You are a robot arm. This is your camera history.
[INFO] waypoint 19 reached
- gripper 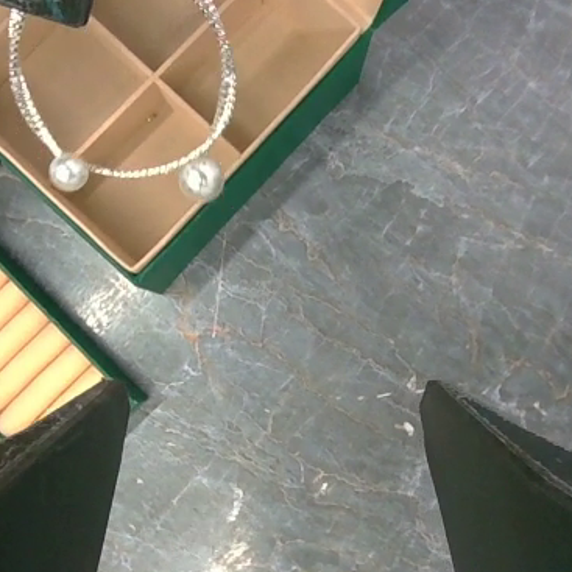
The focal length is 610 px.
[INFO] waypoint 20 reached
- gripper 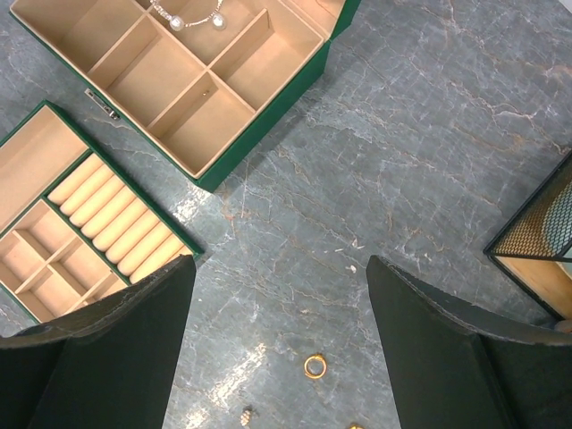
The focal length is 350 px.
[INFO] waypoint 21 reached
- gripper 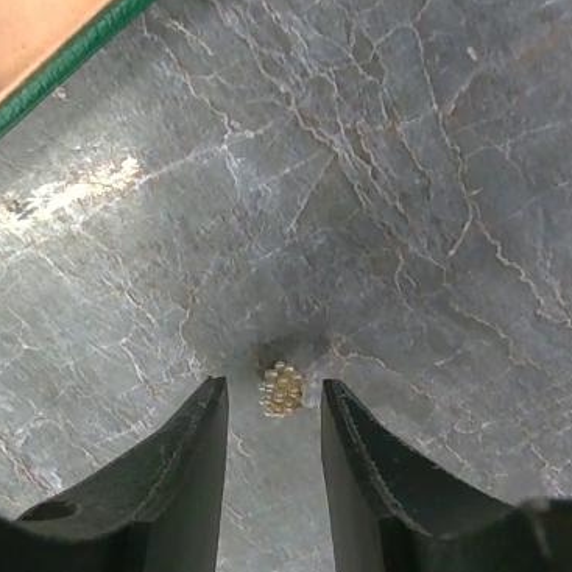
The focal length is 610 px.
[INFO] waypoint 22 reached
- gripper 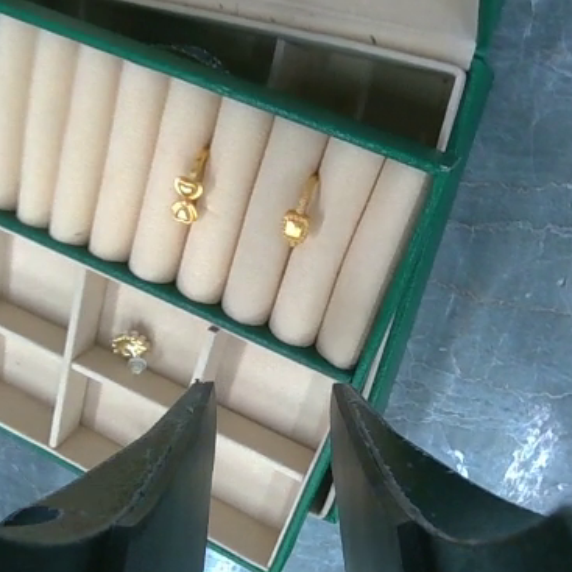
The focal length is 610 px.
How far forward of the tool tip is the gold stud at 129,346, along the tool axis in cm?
5.3 cm from the fingertips.
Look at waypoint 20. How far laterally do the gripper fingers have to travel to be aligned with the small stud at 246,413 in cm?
3.6 cm left, more or less.
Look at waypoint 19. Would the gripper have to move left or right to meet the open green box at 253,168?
Left, no doubt.
